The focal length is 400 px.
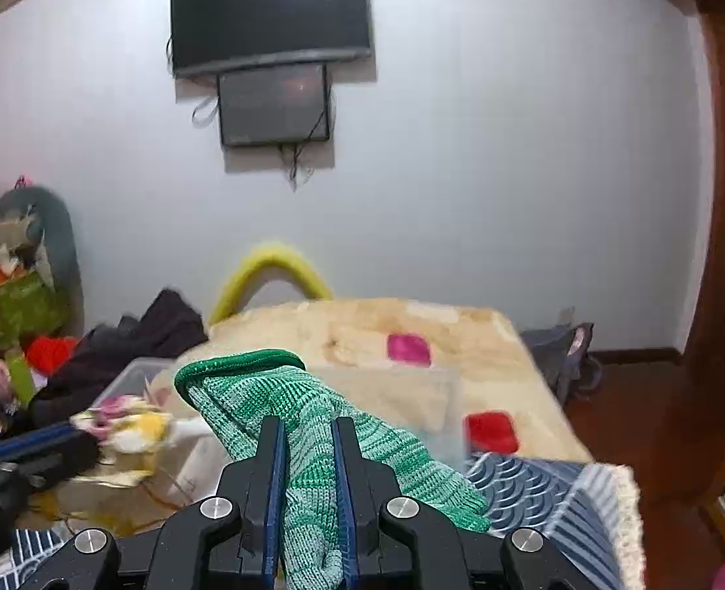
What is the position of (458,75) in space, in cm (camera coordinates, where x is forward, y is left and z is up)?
(131.4, -37.8, 80.7)

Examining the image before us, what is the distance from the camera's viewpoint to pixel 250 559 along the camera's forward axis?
0.062 metres

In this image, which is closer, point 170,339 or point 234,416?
point 234,416

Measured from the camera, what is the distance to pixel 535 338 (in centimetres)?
152.8

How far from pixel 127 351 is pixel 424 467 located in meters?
0.829

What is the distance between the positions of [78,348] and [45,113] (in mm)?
1198

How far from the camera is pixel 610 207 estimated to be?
148.6 cm

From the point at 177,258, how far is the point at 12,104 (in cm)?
117.3

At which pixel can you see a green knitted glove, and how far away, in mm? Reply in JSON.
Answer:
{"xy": [313, 434], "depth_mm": 114}

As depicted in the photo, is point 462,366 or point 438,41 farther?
point 438,41

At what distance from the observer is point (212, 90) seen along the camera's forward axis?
1294 mm

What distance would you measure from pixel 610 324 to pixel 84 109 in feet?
8.199

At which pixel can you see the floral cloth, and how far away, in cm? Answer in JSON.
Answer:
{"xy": [126, 422], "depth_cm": 15.6}

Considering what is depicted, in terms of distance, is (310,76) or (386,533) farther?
(310,76)

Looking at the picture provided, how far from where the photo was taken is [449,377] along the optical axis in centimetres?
25.6

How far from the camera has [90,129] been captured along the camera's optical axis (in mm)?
1289

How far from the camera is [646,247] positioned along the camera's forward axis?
1.544 m

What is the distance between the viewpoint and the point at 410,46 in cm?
127.6

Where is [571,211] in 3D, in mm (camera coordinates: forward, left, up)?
(1491, -864, 351)
